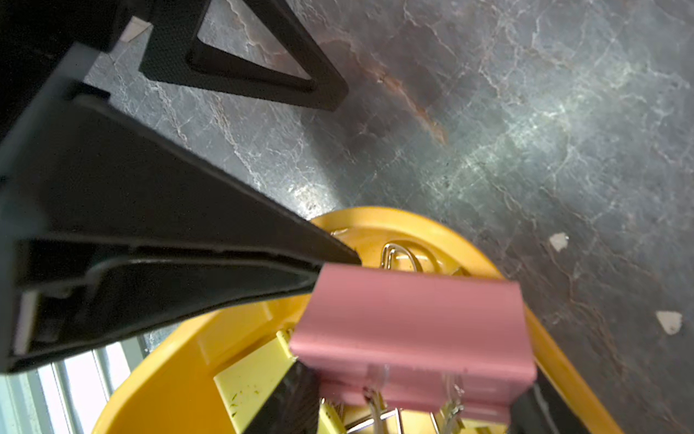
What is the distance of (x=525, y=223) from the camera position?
149 millimetres

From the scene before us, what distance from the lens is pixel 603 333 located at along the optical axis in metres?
0.138

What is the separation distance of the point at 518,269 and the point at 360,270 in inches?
3.57

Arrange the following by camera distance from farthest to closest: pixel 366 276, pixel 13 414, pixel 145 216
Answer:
1. pixel 13 414
2. pixel 366 276
3. pixel 145 216

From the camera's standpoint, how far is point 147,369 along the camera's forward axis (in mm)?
134

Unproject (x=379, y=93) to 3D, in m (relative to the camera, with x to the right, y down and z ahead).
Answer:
(0.017, -0.057, 0.176)

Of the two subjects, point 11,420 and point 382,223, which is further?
point 11,420

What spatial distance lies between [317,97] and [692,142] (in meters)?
0.156

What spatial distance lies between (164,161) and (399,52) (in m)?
0.132

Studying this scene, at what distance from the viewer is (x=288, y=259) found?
0.105m

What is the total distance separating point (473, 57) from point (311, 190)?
9.9cm

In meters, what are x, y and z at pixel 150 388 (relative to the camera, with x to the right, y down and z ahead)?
(-0.062, 0.051, 0.141)

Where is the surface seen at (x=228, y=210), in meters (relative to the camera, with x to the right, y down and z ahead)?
(-0.023, -0.002, 0.081)

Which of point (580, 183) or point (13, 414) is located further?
point (13, 414)

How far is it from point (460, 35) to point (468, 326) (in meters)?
0.133

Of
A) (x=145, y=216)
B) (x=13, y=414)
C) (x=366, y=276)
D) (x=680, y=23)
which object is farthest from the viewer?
(x=13, y=414)

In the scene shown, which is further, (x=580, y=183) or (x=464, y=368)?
(x=580, y=183)

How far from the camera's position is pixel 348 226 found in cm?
11.0

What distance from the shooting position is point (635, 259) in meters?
0.133

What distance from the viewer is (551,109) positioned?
14.5cm

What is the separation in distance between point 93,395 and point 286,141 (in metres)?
0.168

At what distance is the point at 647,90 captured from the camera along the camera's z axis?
12.9 centimetres

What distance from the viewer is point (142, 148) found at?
7.1cm
